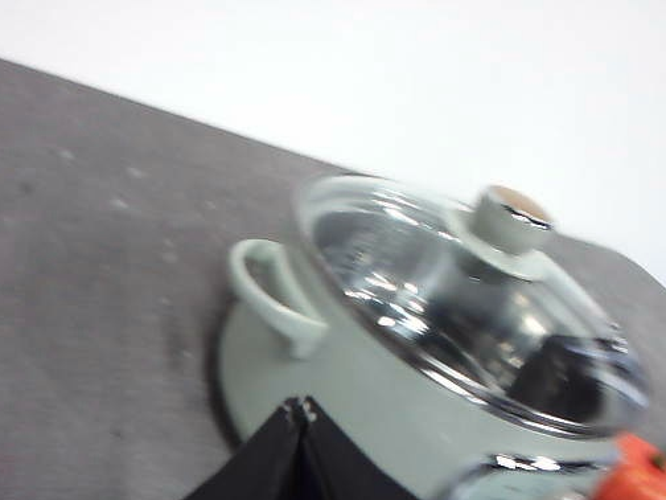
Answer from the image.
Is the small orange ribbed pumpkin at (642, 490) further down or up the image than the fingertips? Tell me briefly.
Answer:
In the image, the small orange ribbed pumpkin at (642, 490) appears further down.
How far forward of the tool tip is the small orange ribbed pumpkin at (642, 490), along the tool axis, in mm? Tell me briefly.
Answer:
252 mm along the approach axis.
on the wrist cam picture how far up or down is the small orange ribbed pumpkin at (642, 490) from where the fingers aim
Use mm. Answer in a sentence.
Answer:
Jog 219 mm down.
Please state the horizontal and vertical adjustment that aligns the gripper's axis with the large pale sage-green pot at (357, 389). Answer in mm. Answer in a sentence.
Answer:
It's 29 mm right and 74 mm down.
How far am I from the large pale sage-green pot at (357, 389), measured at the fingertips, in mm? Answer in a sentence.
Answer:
I estimate 163 mm.
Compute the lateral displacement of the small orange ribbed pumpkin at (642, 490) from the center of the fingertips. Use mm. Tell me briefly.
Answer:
Approximately 254 mm right.
